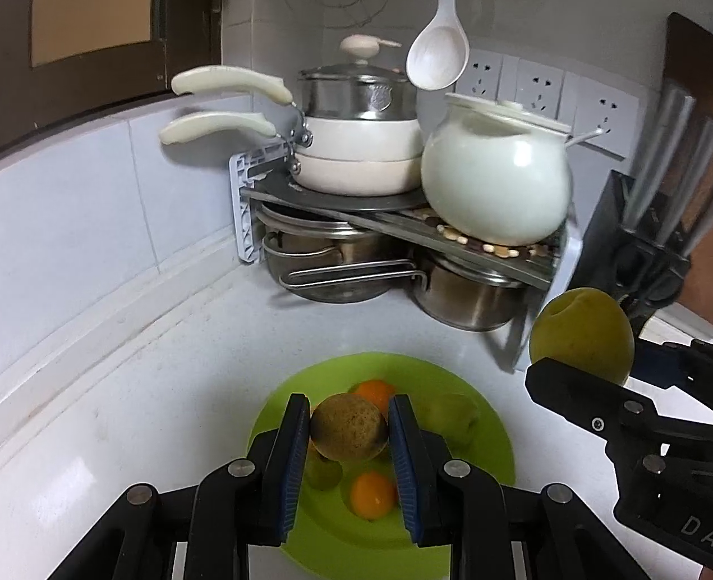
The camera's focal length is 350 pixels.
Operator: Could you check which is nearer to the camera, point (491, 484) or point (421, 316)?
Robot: Point (491, 484).
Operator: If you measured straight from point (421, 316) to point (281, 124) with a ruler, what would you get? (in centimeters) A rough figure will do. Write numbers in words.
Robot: Thirty centimetres.
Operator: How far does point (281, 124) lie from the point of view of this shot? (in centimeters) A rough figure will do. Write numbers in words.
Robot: Forty centimetres.
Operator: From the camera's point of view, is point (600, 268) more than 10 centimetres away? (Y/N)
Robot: Y.
